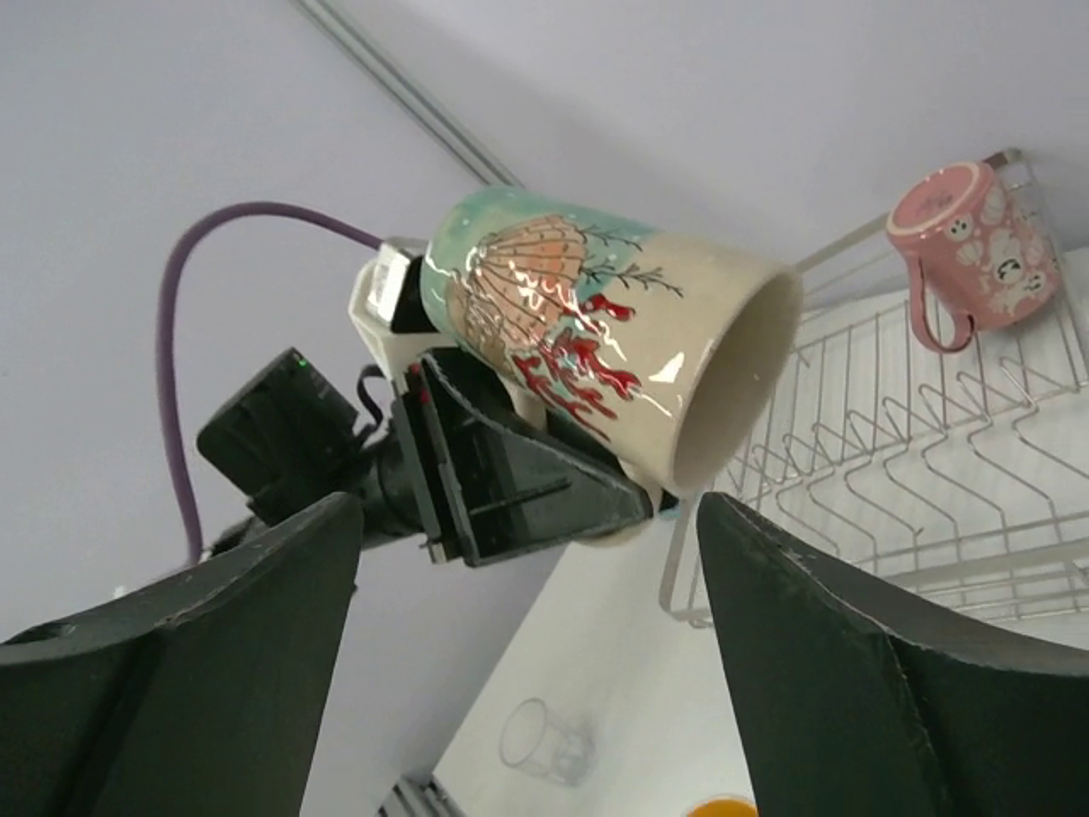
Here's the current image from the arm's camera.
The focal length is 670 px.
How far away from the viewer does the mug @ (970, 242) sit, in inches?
20.1 inches
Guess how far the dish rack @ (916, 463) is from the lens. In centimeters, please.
55.7 centimeters
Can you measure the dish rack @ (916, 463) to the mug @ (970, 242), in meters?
0.182 meters
